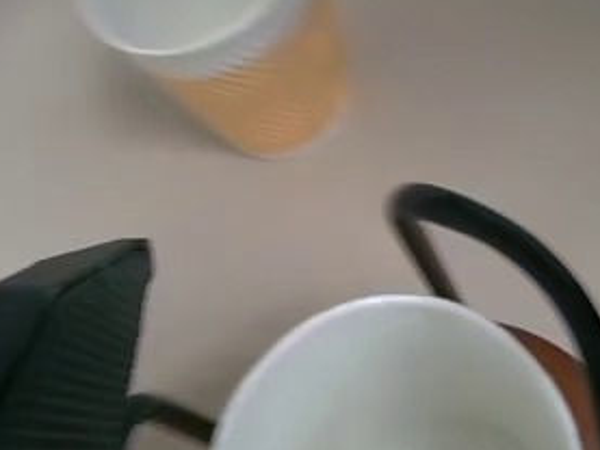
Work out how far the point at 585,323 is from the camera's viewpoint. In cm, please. About 13.9 cm.
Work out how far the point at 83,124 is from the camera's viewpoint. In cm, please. About 34.0 cm.
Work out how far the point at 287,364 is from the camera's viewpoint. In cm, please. About 18.8 cm.
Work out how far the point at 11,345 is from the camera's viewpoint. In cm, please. About 7.1 cm.
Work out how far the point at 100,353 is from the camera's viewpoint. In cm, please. About 8.8 cm.
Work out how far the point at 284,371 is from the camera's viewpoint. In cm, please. About 18.9 cm.
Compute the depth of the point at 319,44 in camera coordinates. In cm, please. 26.9 cm, roughly.
